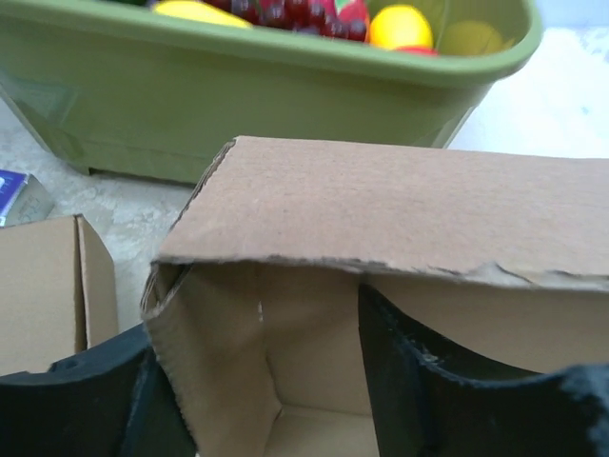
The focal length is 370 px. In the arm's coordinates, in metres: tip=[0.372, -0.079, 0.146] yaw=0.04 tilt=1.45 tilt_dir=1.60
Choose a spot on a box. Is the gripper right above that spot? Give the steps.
Box: pixel (487, 245)
Where the gripper would land: (290, 292)
Error right in the picture ≈ 0.041 m
Error up in the picture ≈ -0.019 m (measured parallel to the ground, though from here the point appears above the landing spot)
Picture right, in the arm's axes = (cos(yaw), sin(yaw)) = (cos(0.04), sin(0.04)) = (0.999, 0.040)
Picture up, in the arm's axes = (-sin(yaw), cos(yaw)) = (-0.040, 0.999)
Move = error right × picture right + error up × picture up = 0.041 × (0.999, 0.040) + (-0.019) × (-0.040, 0.999) = (0.042, -0.017) m
Target = tip + move = (0.372, -0.079) + (0.042, -0.017) = (0.414, -0.096) m
Length of the move = √(0.042² + (-0.017)²) = 0.045 m
Lined up (within 0.02 m)? 0.045 ≥ 0.02, so no
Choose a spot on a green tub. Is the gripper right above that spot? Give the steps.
Green tub: pixel (129, 89)
Where the gripper would land: (290, 292)
Error right in the picture ≈ -0.098 m
Error up in the picture ≈ 0.129 m
Picture right, in the arm's axes = (cos(yaw), sin(yaw)) = (cos(0.04), sin(0.04)) = (0.999, 0.040)
Picture up, in the arm's axes = (-sin(yaw), cos(yaw)) = (-0.040, 0.999)
Move = error right × picture right + error up × picture up = -0.098 × (0.999, 0.040) + 0.129 × (-0.040, 0.999) = (-0.103, 0.125) m
Target = tip + move = (0.372, -0.079) + (-0.103, 0.125) = (0.269, 0.046) m
Length of the move = √((-0.103)² + 0.125²) = 0.162 m
Lined up (within 0.02 m)? 0.162 ≥ 0.02, so no
